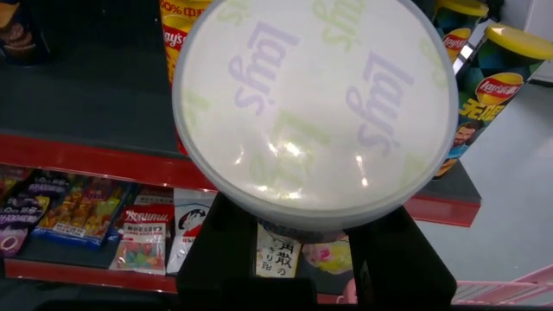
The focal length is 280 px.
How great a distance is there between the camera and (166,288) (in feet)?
2.278

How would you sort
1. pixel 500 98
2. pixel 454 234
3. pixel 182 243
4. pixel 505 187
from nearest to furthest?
pixel 500 98, pixel 182 243, pixel 454 234, pixel 505 187

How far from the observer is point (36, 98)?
1.434 feet

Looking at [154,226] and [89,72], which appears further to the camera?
[154,226]

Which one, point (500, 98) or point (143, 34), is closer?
point (500, 98)

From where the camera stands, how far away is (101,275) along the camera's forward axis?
67.2cm

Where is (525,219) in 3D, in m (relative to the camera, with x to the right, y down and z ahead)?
(1.470, 0.376, 1.671)

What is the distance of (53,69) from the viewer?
49.8cm

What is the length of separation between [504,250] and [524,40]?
167.7 centimetres

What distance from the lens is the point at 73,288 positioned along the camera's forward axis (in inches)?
37.54

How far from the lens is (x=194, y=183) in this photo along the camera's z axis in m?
0.387

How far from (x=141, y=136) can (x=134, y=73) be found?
18.5cm

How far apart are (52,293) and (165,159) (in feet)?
3.049

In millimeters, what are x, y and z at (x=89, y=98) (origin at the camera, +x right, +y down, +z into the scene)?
(-294, -90, 453)

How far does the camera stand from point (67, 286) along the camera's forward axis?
0.966 metres

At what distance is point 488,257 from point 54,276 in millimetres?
1845

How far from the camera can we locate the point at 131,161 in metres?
0.379

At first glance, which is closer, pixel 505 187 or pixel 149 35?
pixel 149 35

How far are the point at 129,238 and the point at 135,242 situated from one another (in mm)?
20

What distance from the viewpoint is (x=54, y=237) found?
0.683 m

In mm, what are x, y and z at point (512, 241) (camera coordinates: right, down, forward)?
(1306, 471, 1564)

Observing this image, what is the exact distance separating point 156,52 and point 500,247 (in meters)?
1.875

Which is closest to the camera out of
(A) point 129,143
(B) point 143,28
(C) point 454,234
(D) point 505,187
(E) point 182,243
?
(A) point 129,143
